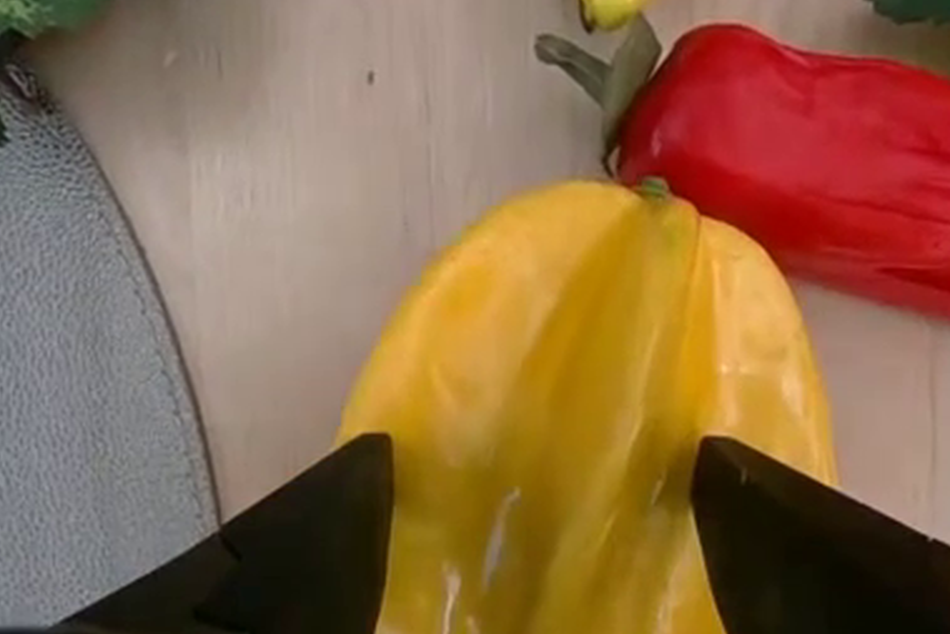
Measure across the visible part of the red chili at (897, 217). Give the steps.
Real size ≈ 3.6 cm
Edge pixels: (874, 298), (940, 75)
Size in pixels = √((940 − 874)² + (298 − 75)²) = 233 px
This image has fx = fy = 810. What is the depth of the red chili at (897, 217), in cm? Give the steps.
Distance from the camera = focal length × real size ÷ size in pixels = 810 × 3.6 ÷ 233 = 12.5 cm
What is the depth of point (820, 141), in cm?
12.6
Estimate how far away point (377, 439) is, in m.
0.107
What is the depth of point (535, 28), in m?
0.164
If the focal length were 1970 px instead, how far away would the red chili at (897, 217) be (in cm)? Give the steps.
Distance from the camera = focal length × real size ÷ size in pixels = 1970 × 3.6 ÷ 233 = 30.4 cm
